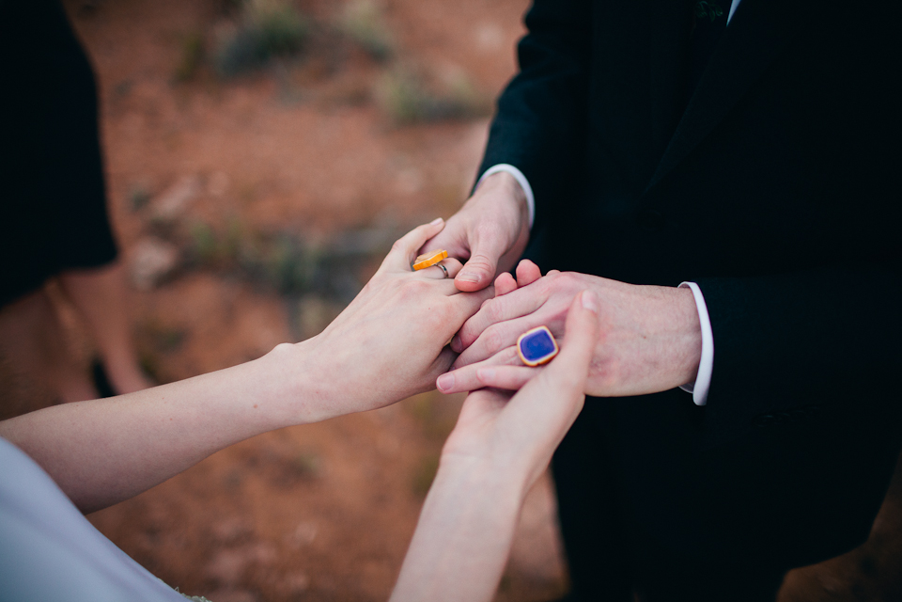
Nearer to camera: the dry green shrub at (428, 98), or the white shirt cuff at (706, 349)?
the white shirt cuff
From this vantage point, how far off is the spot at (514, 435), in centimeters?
about 30.4 cm
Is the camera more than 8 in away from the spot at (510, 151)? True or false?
true
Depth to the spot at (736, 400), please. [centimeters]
about 32.6 cm
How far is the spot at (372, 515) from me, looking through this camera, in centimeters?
about 73.7 cm
